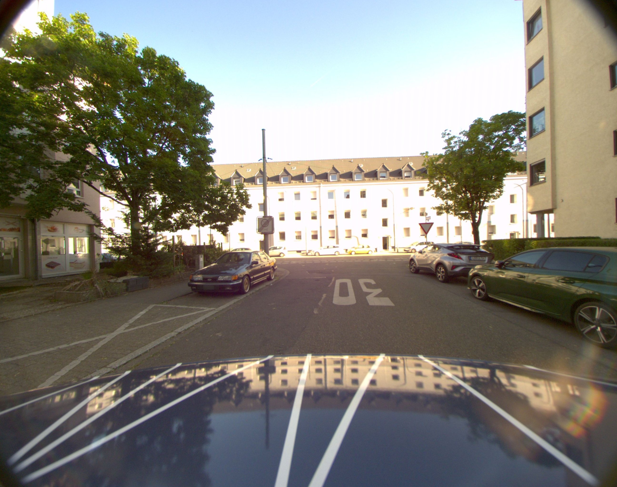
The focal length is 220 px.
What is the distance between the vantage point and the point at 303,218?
33732mm

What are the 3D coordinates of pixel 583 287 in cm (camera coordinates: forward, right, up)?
(335, 423, -64)

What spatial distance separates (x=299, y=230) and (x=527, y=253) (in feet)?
88.2

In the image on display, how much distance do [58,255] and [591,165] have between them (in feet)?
97.1

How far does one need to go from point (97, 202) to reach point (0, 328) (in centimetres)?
1301

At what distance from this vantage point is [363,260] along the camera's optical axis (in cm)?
1941

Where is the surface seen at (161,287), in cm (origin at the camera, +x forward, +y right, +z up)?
(848, -578, -163)

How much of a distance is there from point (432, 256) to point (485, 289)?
3808 millimetres

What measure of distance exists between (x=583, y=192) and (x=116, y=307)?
18.9 metres

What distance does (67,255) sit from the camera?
12.8 m

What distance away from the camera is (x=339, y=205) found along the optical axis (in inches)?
1318

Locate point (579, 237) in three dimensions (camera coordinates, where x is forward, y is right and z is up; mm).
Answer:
(10106, 12604, 391)

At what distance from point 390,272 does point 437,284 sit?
3.56 metres

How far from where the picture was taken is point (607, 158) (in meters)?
8.94

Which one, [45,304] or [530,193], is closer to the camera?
[45,304]

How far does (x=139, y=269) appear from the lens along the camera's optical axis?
7944mm

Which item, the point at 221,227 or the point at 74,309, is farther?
the point at 221,227

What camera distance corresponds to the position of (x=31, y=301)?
6471mm

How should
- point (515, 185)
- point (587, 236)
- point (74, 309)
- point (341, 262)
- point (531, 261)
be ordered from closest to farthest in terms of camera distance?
point (531, 261) < point (74, 309) < point (587, 236) < point (341, 262) < point (515, 185)

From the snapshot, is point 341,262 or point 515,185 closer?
point 341,262

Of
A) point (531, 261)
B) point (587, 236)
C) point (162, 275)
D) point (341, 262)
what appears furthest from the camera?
point (341, 262)

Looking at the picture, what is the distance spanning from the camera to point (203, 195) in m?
12.1

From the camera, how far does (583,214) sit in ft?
32.6
